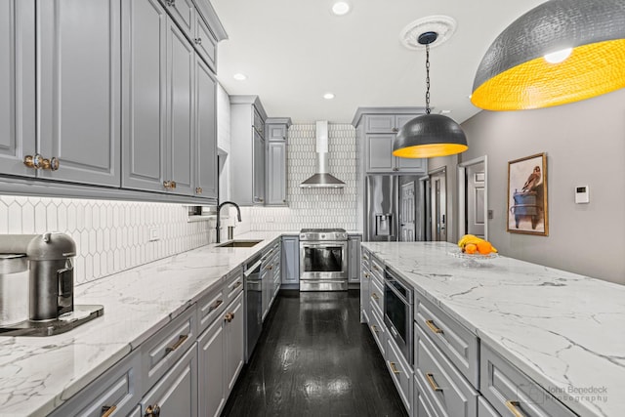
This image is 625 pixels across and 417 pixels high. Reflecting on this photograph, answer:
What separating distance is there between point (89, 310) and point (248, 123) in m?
3.37

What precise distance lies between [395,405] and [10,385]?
2.02 meters

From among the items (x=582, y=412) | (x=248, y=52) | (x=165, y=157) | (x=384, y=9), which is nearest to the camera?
(x=582, y=412)

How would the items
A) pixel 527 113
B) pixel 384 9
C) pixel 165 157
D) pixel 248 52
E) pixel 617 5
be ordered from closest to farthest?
pixel 617 5 < pixel 165 157 < pixel 384 9 < pixel 248 52 < pixel 527 113

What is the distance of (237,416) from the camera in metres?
1.88

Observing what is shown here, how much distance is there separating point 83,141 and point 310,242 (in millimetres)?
3732

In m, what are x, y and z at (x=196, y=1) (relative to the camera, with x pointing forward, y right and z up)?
(2.05, -0.80, 1.43)

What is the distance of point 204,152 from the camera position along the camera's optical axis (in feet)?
7.48

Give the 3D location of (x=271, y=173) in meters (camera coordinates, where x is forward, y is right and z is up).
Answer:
(4.96, -0.68, 0.59)

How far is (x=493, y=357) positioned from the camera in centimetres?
93

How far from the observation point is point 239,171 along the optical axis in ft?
13.4

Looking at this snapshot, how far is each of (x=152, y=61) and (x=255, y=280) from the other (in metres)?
1.80

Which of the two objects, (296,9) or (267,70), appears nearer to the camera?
(296,9)

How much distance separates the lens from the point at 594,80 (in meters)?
1.16

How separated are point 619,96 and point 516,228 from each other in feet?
5.91

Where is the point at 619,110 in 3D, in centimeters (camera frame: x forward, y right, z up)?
(257, 266, 84)

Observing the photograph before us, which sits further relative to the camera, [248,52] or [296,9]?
[248,52]

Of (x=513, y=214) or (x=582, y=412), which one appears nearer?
(x=582, y=412)

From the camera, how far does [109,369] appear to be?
0.79m

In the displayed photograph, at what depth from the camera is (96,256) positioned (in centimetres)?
159

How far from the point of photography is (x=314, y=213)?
17.5 ft

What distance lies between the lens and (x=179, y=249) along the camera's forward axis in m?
2.57

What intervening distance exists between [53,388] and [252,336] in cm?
202
